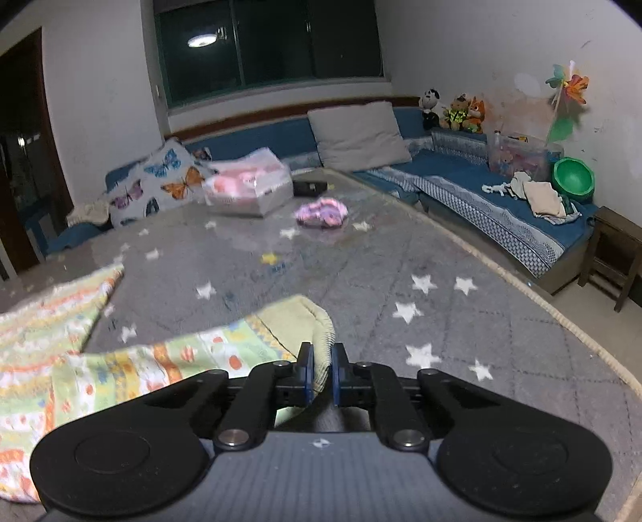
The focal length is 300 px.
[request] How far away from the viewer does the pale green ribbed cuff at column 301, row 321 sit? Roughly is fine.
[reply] Close to 8 in.
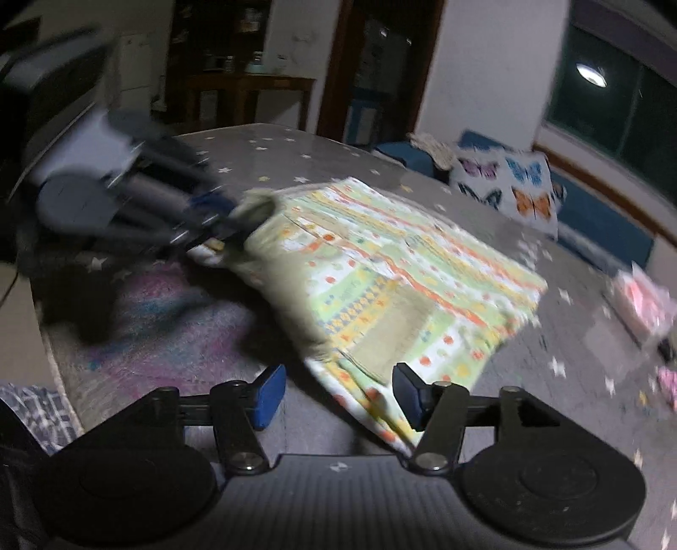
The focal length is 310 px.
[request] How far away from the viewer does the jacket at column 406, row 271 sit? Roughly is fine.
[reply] Close to 13 in.
